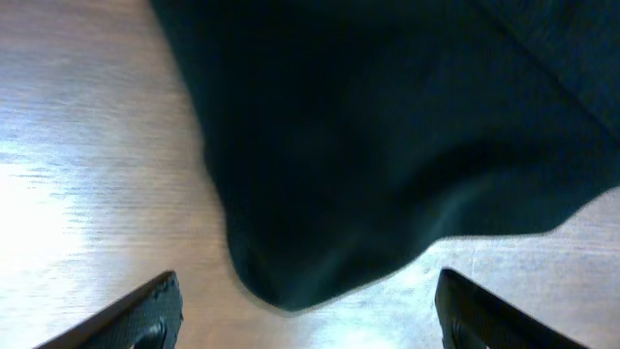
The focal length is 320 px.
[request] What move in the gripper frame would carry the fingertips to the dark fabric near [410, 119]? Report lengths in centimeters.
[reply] Shift 3 cm right, 4 cm up and 3 cm forward.
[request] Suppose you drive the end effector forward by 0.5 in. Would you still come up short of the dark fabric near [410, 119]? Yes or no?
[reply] Yes.
